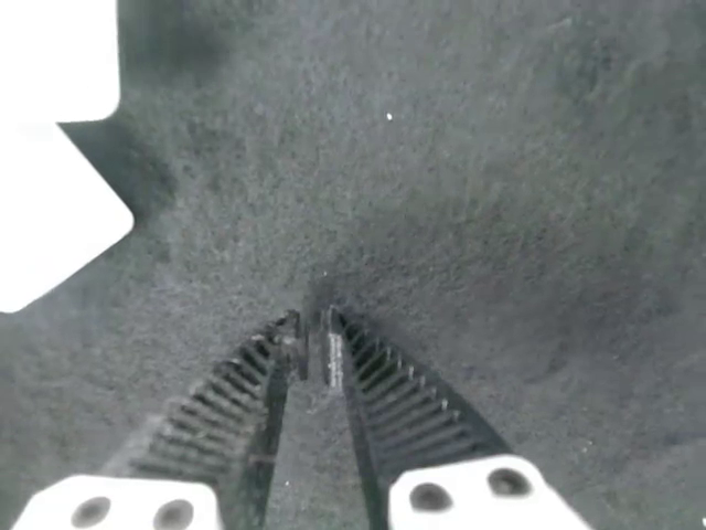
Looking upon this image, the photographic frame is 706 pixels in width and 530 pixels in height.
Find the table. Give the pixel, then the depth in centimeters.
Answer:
(496, 166), 11.3 centimeters

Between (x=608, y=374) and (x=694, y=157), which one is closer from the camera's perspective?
(x=694, y=157)

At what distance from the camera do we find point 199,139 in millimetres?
112

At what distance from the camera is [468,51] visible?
4.13 inches

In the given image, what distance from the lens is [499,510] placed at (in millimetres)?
69

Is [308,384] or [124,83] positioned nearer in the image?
[124,83]

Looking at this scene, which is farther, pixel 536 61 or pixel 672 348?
pixel 672 348

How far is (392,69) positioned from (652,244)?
0.074 m

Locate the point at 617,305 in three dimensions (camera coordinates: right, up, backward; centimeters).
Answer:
(6.7, -1.2, -12.5)

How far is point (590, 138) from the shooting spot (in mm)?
111

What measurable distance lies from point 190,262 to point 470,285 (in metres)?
0.069

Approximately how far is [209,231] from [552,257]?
82mm

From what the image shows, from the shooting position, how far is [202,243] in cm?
12.0

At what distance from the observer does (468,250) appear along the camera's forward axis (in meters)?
0.120

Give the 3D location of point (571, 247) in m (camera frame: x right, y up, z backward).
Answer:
(0.054, 0.002, -0.120)

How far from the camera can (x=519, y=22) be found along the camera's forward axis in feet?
0.338

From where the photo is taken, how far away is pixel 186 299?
0.413ft

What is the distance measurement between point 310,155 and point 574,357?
0.085 m
